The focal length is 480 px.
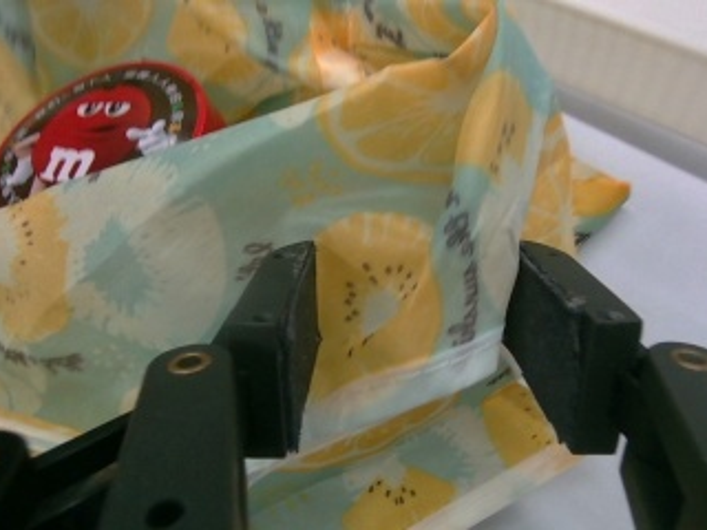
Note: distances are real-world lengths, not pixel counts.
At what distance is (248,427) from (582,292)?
0.189 feet

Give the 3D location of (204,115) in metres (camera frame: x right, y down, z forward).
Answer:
(-0.038, -0.039, 0.127)

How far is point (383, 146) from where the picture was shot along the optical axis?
0.315 feet

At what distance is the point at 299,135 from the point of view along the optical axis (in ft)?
0.306

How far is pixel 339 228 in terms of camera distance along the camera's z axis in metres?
0.098

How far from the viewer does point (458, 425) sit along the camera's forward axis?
4.83 inches

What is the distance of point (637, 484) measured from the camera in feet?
0.217

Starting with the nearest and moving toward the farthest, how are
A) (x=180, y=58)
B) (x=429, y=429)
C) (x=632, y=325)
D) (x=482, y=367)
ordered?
(x=632, y=325) → (x=482, y=367) → (x=429, y=429) → (x=180, y=58)

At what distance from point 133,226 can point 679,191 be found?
17.3cm

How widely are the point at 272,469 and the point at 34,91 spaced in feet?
0.457

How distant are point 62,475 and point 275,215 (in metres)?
0.054

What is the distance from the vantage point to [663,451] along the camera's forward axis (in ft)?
0.196

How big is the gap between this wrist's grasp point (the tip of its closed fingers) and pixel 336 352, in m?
0.026

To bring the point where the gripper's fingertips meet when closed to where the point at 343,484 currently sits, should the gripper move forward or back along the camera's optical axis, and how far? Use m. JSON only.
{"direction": "forward", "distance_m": 0.022}

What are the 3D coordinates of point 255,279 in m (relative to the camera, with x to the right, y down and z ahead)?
(-0.017, 0.003, 0.086)

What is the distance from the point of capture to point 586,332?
71 mm

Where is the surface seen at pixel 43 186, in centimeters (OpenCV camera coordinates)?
(-7.7, -1.9, 12.3)

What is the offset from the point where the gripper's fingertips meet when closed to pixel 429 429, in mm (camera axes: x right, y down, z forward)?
(4, 35, 13)

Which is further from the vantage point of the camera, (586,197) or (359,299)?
(586,197)

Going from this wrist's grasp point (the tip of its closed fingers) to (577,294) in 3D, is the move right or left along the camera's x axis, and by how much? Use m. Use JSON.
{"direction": "right", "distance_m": 0.021}

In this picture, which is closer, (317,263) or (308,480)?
(317,263)

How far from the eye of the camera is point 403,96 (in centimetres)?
9.4

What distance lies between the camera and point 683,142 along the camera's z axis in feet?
0.563

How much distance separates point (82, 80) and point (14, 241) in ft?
0.234

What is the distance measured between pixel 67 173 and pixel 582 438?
128mm

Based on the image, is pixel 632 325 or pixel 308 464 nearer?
pixel 632 325

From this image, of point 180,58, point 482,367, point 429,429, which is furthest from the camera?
point 180,58
